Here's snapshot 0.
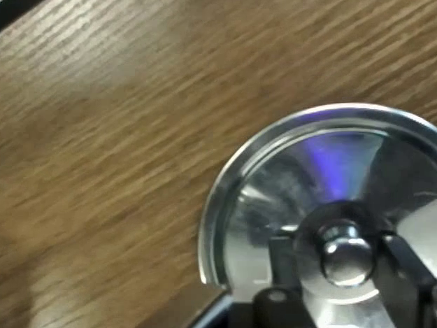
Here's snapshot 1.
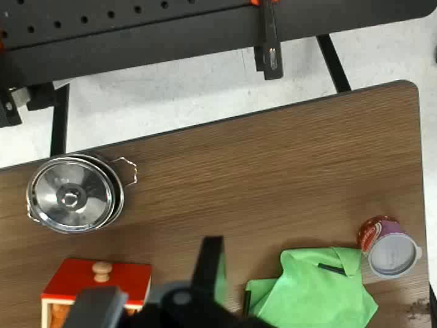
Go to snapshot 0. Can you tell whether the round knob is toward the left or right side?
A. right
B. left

A

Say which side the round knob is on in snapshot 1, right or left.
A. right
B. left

B

